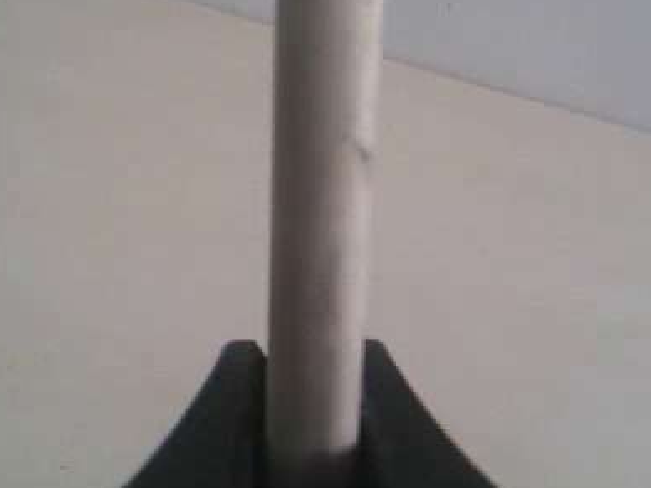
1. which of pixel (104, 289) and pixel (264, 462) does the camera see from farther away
Pixel (104, 289).
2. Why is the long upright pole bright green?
It isn't green; it's a pale greyish colour.
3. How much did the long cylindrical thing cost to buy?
I can't tell its price from a photo.
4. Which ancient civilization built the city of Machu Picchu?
The Inca built Machu Picchu in the 15th century.
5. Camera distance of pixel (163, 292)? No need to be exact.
31 cm.
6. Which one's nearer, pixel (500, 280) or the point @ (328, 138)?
The point @ (328, 138).
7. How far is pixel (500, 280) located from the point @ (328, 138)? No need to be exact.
30 cm.
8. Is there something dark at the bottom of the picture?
Yes, there is.
